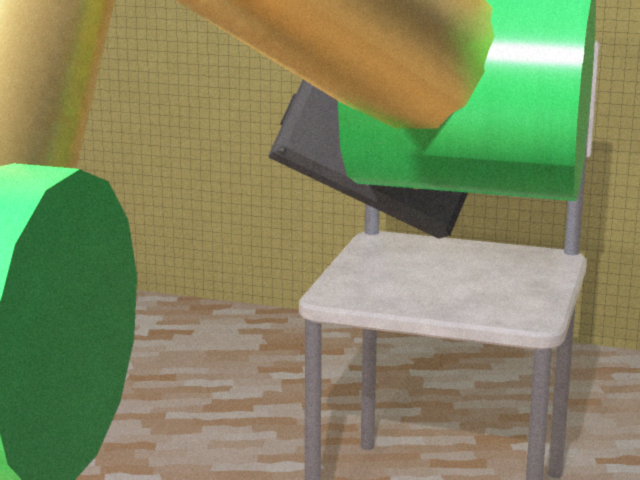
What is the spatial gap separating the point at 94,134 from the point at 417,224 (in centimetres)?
275.7

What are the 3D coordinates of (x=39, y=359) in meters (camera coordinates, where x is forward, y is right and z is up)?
(0.312, -0.068, -0.029)

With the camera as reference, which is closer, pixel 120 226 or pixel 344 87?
pixel 120 226

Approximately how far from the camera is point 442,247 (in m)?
2.379

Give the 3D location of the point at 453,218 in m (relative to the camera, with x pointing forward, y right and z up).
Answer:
(0.653, 0.068, 0.011)

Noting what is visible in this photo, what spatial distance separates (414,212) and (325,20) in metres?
0.230

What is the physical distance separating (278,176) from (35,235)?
291.2cm

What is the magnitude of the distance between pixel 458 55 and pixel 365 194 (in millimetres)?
189

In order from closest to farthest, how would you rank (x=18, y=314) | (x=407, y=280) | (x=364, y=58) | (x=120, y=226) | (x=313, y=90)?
1. (x=18, y=314)
2. (x=120, y=226)
3. (x=364, y=58)
4. (x=313, y=90)
5. (x=407, y=280)

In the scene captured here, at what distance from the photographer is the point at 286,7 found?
16.68 inches

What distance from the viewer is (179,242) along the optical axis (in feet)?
11.000

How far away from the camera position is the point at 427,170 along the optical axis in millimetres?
499

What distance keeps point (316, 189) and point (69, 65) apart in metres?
2.849

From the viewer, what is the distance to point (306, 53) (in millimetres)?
444

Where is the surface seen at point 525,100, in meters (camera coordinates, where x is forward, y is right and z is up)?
(0.471, 0.076, 0.051)

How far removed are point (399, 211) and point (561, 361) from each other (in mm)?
1828

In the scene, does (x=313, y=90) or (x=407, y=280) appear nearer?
(x=313, y=90)

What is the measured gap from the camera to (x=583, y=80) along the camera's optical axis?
48.3 cm

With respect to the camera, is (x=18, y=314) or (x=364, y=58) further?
(x=364, y=58)

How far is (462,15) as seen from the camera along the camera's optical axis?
46.4 centimetres

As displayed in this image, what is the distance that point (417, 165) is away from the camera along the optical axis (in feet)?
1.634

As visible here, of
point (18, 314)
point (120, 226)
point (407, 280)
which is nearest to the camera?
point (18, 314)

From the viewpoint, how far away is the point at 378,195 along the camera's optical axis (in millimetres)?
645
